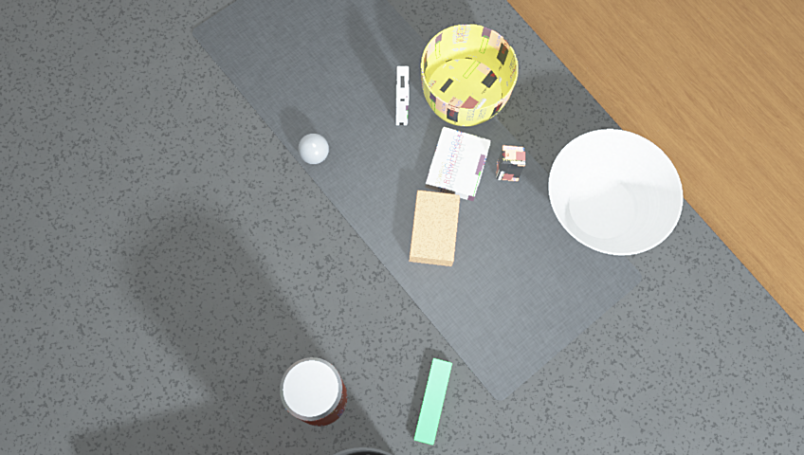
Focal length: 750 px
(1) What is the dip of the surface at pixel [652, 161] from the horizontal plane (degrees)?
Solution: Approximately 59°.
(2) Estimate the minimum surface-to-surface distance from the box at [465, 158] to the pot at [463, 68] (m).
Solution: Approximately 0.010 m.
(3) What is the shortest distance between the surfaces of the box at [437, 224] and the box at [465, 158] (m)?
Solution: Approximately 0.006 m.
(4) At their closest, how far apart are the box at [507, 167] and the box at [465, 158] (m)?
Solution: Approximately 0.016 m.
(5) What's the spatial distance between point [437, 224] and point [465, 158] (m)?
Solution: Approximately 0.102 m.
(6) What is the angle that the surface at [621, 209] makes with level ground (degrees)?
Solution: Approximately 0°.
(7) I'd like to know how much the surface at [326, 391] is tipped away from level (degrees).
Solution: Approximately 0°.
